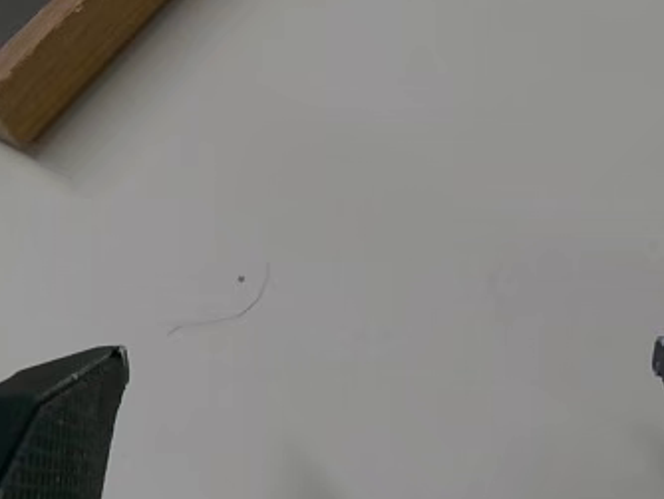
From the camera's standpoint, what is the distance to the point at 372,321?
0.17 metres

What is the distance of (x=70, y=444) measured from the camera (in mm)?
79

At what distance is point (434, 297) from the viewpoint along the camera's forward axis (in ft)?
0.56

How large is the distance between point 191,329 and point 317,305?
2.9cm

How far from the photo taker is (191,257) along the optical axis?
18.7 cm

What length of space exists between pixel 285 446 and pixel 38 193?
9.9 centimetres

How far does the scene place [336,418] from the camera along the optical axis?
0.521 ft

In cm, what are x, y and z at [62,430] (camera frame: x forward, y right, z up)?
(7.8, -2.7, -1.8)

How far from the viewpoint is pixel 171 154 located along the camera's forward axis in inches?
8.11

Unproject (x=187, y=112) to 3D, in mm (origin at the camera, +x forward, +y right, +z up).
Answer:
(213, -39, 37)

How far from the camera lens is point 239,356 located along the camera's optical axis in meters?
0.17

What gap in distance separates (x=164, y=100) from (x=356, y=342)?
0.306 ft

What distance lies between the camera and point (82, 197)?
202 mm

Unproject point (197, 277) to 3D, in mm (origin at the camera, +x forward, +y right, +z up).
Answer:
(184, -32, -7)

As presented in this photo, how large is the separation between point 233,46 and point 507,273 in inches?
4.14

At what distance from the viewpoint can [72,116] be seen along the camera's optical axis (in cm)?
21.8

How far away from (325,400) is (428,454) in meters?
0.02
